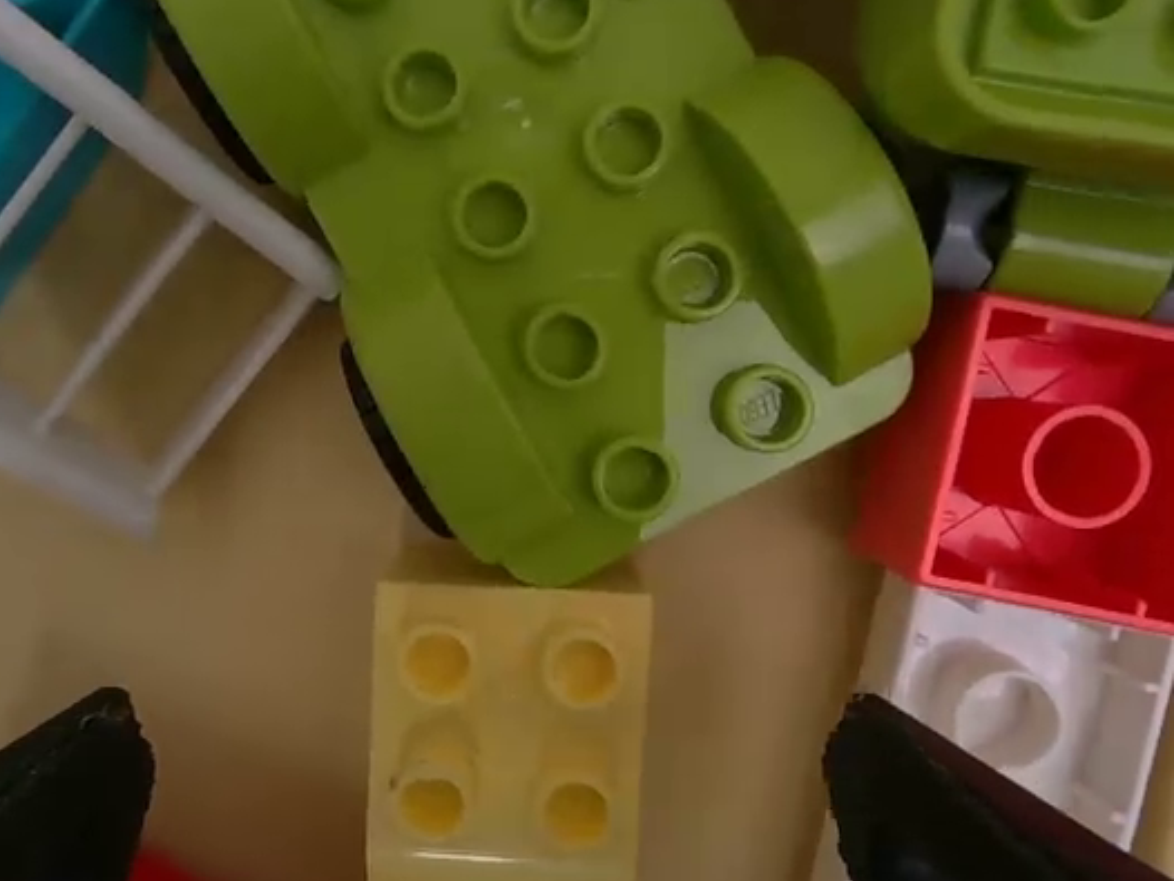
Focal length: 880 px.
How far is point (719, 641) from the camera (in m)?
0.12
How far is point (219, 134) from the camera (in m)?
0.10
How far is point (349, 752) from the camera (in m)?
0.12
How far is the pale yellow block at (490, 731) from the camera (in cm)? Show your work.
Actual span: about 3.2 cm
Edge pixels: (371, 725), (640, 740)
Span in the image = sqrt((640 - 371)^2 + (740 - 725)^2) = 269 px
Depth = focal length * actual span / span in the image = 880 * 3.2 / 269 = 10.5 cm
